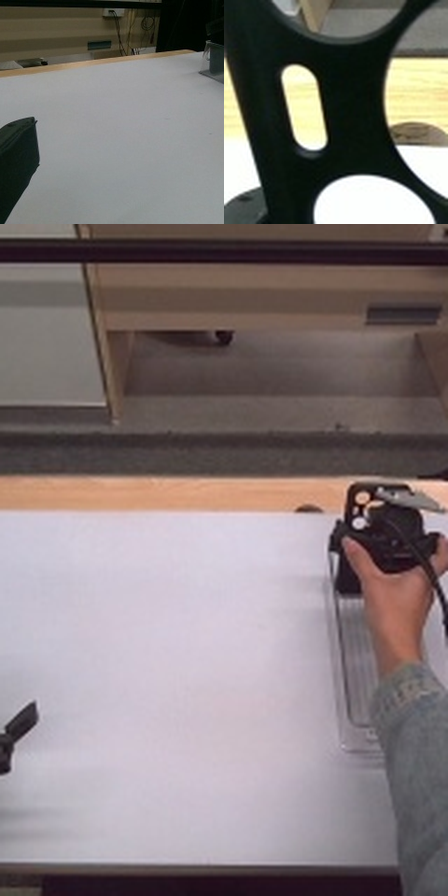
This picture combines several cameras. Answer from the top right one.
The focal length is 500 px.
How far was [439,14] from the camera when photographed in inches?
58.59

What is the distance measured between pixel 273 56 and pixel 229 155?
204 millimetres

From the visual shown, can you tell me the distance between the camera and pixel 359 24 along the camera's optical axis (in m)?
1.533

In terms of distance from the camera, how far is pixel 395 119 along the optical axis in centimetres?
28.6

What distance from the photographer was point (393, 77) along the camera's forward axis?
316 millimetres

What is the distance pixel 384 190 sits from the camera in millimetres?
225

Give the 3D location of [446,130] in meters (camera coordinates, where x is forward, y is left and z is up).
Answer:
(0.269, -0.060, -0.009)

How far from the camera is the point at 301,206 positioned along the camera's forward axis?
7.6cm

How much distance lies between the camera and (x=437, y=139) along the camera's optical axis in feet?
0.869

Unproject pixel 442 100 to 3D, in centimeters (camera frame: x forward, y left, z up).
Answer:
(28.8, -6.1, 0.7)

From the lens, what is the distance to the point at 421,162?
9.13 inches

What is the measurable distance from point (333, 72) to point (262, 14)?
1.1 cm

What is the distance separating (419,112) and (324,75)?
0.739ft

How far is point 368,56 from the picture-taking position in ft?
0.209

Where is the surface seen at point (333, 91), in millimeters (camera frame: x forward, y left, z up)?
(67, 0, 3)
